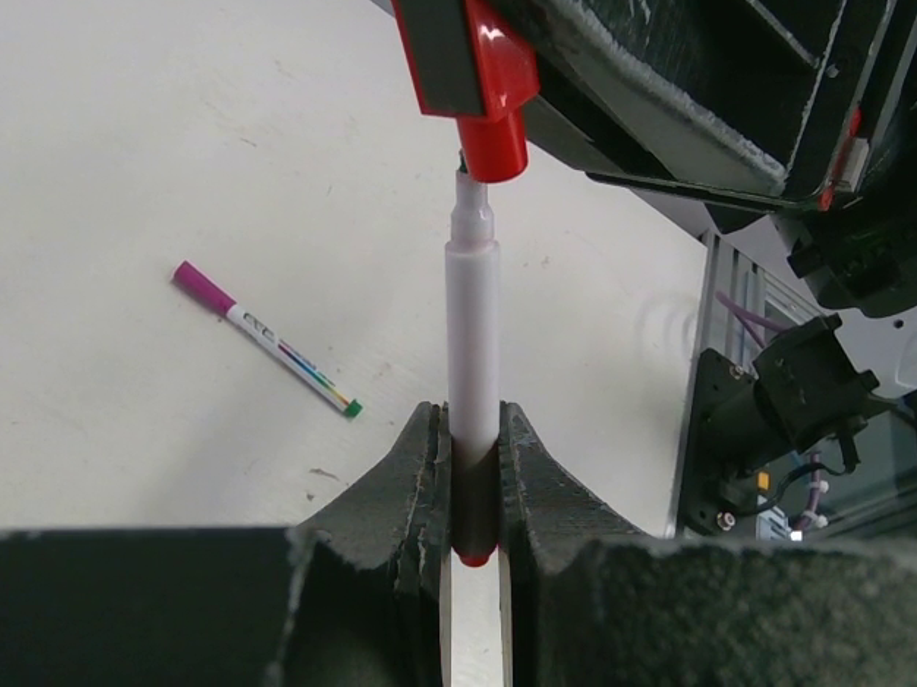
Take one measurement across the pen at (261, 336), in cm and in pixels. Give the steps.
True size ≈ 13.7 cm
Endpoints: (177, 268), (356, 414)
Apparent size = √((356 − 177)² + (414 − 268)²) = 231 px
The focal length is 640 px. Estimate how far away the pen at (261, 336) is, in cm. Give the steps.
Distance = focal length × true size ÷ apparent size = 640 × 13.7 ÷ 231 = 38.0 cm
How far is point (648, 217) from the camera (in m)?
0.70
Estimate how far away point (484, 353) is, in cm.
10.4
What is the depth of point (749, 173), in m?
0.11
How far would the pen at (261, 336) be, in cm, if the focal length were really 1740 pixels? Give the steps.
Distance = focal length × true size ÷ apparent size = 1740 × 13.7 ÷ 231 = 103.2 cm
